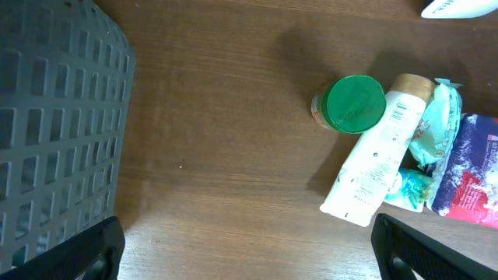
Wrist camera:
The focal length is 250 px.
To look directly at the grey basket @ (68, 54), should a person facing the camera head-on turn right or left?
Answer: right
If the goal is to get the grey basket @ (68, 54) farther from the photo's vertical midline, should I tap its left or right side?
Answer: right
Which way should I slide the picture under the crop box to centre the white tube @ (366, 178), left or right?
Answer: left
